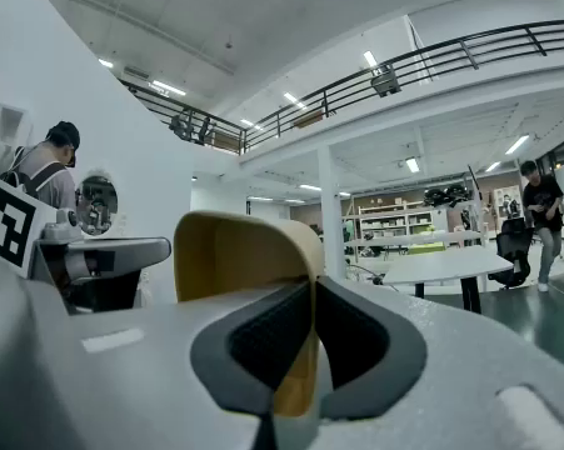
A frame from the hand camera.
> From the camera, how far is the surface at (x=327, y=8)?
Around 2.179 m
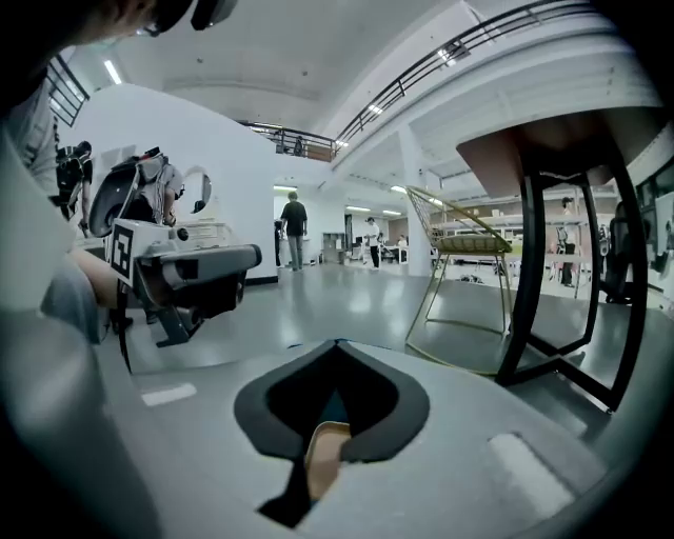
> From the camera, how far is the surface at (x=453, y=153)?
Around 2.374 m
